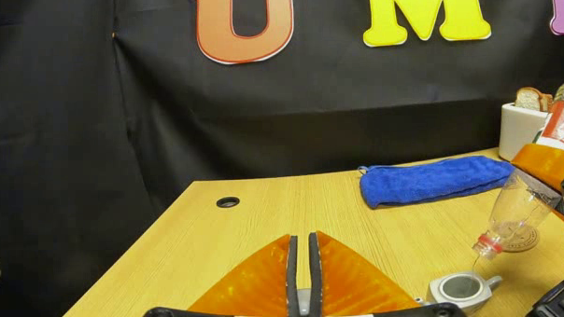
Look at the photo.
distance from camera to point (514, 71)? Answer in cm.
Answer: 56.7 centimeters
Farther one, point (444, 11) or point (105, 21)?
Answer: point (105, 21)
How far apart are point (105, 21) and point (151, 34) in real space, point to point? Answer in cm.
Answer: 16.0 centimeters
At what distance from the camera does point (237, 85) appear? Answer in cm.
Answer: 71.8 centimeters
